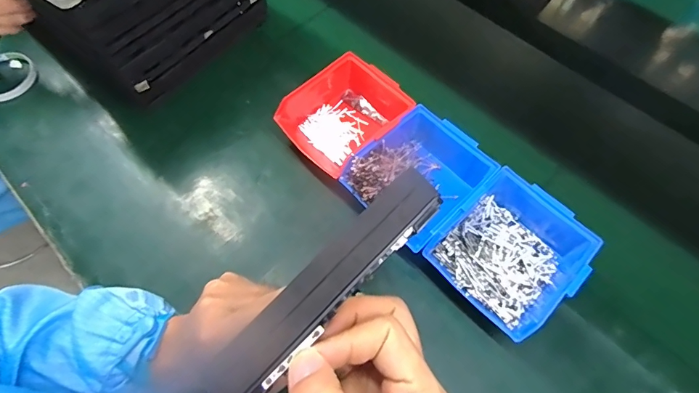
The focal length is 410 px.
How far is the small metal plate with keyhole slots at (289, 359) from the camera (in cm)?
20.0
